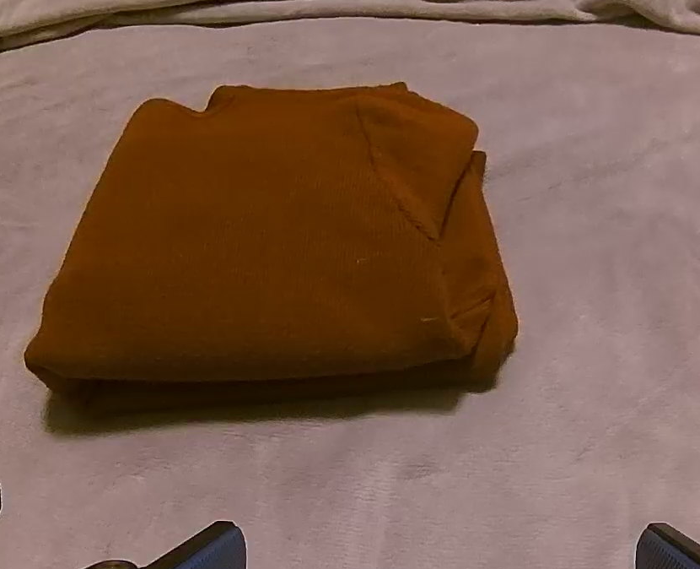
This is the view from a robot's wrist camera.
how far between the point at (x=382, y=214) and the point at (x=214, y=501)
A. 8cm B. 15cm
B
Guess how far the point at (x=64, y=425) is from the lens.
A. 140cm B. 29cm C. 64cm
B
Which sits further from the lens, the point at (x=254, y=77) or the point at (x=128, y=558)?
A. the point at (x=128, y=558) B. the point at (x=254, y=77)
B
From the camera, how far is the point at (x=577, y=369)?
A. 56cm B. 110cm C. 29cm
C
